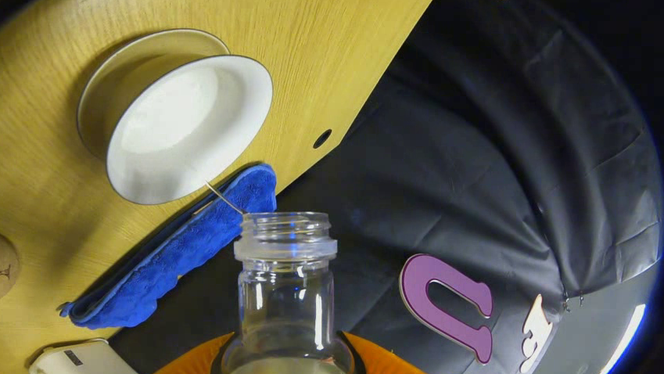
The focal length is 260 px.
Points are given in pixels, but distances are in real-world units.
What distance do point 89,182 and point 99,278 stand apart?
176 millimetres

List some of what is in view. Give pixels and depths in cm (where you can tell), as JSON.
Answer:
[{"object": "bottle", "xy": [288, 340], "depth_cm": 8.2}, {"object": "wooden table", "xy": [275, 19]}, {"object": "teacup", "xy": [181, 129]}, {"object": "folded blue towel", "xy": [174, 254], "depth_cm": 26.5}]

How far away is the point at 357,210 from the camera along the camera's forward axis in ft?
1.787

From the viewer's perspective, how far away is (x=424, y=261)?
1.577 feet

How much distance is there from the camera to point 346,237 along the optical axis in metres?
0.529

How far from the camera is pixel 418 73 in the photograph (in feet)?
2.163

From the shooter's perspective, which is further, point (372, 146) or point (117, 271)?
point (372, 146)

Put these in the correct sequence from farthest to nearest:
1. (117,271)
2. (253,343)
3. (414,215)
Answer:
(414,215) → (117,271) → (253,343)

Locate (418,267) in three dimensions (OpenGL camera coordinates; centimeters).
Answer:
(18.6, -18.4, -47.5)

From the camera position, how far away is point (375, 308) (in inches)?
18.62

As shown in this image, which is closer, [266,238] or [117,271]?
[266,238]

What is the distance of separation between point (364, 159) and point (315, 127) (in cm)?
22.0

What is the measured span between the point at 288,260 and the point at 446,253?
1.647 feet

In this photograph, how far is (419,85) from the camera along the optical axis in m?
0.646

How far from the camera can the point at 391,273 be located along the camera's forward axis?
49.3 cm

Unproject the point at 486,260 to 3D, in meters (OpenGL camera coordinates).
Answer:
(0.364, -0.172, -0.474)

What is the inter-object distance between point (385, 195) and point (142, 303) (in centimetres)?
52.4

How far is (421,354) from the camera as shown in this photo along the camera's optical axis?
0.427m
